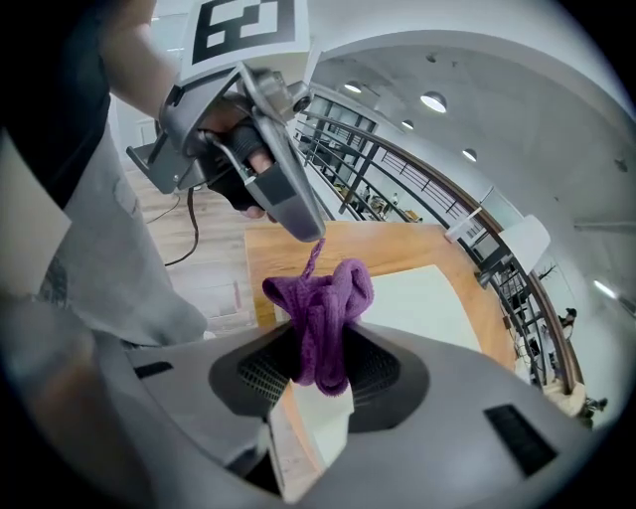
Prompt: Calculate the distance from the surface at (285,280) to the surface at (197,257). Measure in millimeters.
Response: 1192 mm.

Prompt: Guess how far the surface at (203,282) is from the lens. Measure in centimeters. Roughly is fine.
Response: 84 cm.

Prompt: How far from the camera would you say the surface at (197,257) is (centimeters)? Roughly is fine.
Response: 93 cm.

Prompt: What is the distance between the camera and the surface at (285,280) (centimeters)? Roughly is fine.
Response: 12 cm.

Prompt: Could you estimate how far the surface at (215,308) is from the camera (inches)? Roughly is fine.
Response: 31 in.

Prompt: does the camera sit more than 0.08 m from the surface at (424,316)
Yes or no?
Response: Yes.

